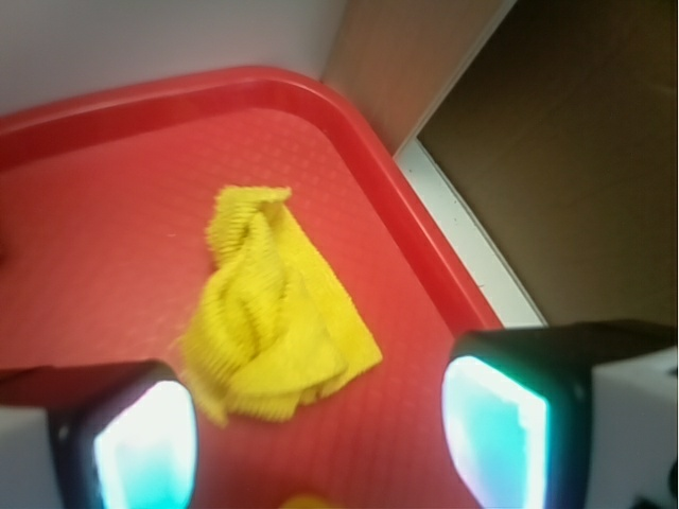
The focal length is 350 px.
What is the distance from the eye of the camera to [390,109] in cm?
18.4

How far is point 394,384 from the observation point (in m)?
0.152

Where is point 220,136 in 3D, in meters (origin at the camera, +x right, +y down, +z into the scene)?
(-0.053, -0.064, 0.179)

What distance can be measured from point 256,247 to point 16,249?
3.99 inches

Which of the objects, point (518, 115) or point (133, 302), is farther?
point (518, 115)

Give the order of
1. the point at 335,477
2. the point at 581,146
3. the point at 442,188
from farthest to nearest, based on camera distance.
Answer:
the point at 442,188
the point at 581,146
the point at 335,477

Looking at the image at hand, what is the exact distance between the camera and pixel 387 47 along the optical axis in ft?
0.559

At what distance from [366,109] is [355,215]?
0.065 m

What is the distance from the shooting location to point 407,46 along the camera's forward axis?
16.1 centimetres

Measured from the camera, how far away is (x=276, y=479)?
0.414 ft

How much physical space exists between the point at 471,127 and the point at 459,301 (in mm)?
103

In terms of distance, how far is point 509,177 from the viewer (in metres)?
0.189

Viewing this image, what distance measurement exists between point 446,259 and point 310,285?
66mm

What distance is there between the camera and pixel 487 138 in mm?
191

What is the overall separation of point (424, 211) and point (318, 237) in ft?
0.174

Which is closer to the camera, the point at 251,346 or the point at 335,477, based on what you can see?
the point at 251,346

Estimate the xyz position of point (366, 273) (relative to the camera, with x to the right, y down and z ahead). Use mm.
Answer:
(21, 7, 169)

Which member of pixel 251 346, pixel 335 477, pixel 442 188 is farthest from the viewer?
pixel 442 188

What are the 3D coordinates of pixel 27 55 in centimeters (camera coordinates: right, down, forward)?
(-12.5, -8.6, 13.1)

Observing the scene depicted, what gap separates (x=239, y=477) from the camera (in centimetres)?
12.3

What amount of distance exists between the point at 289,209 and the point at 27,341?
12.0cm

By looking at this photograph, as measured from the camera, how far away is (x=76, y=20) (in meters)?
0.132

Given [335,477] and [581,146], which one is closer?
[335,477]
